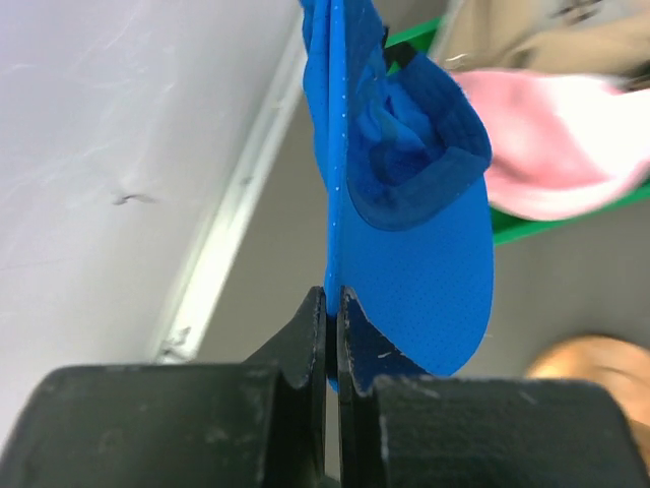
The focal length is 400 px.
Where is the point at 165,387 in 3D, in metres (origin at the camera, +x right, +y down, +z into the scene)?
(-0.014, 0.012, 0.033)

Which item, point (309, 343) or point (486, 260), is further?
point (486, 260)

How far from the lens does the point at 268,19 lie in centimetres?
53.5

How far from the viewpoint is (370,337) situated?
9.5 centimetres

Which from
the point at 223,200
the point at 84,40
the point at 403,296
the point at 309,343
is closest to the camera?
the point at 309,343

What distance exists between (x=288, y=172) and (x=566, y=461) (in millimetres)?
492

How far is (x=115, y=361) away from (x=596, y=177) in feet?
1.89

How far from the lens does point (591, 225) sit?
17.48 inches

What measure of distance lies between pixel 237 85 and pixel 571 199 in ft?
1.38

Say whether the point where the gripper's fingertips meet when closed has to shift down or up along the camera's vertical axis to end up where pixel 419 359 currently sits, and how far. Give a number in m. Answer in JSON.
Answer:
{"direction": "down", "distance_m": 0.039}

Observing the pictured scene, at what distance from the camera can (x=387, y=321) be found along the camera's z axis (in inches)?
7.71

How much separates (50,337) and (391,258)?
0.38 m

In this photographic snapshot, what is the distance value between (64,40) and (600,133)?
1.364 feet

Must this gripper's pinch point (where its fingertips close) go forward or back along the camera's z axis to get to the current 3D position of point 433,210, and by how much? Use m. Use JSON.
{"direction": "forward", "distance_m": 0.078}

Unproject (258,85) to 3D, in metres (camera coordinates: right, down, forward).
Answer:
(-0.100, -0.221, 0.551)

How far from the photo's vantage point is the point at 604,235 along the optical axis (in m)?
0.44

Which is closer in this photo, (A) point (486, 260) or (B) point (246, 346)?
(A) point (486, 260)

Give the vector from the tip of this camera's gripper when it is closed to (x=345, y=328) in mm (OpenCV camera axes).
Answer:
(3, 2, -49)

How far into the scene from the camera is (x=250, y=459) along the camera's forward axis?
3.0 cm

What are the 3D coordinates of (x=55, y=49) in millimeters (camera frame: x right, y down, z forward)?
(-203, -144, 290)

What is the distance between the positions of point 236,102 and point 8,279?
339 millimetres

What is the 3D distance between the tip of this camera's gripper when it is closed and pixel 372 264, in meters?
0.05

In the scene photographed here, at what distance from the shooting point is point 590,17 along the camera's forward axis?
0.36m

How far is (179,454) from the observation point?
30 millimetres

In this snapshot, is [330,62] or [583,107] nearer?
[330,62]

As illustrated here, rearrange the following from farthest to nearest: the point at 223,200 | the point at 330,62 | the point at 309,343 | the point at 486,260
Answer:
the point at 223,200 → the point at 486,260 → the point at 330,62 → the point at 309,343

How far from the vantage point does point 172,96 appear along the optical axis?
0.42 metres
